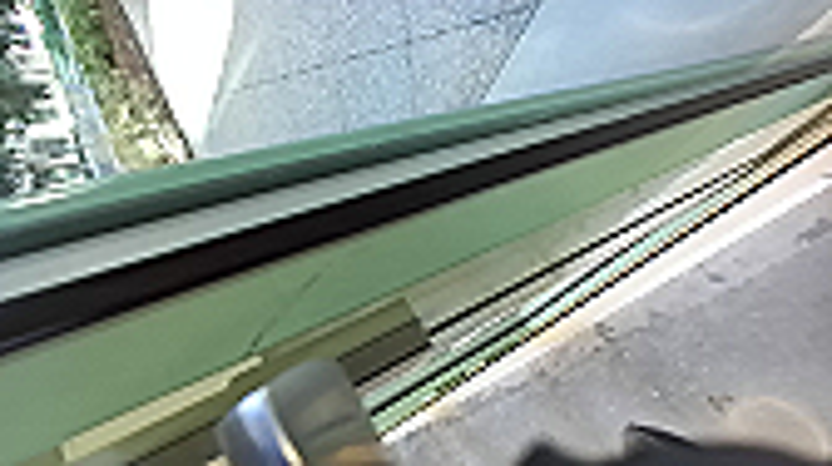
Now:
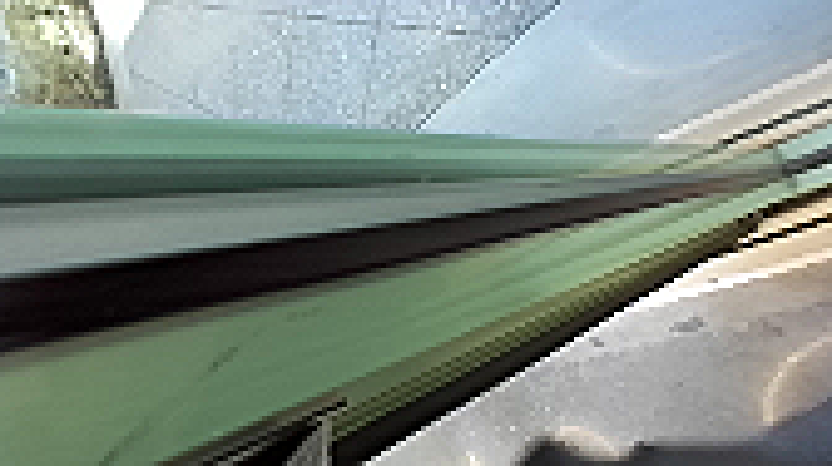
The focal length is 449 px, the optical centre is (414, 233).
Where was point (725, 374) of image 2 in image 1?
out of view
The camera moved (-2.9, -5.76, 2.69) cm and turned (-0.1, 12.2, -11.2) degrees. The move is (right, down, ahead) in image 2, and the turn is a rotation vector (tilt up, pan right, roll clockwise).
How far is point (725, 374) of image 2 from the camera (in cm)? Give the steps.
Same point in image 1: out of view, so can't triangulate
Depth by eye: about 88.9 cm
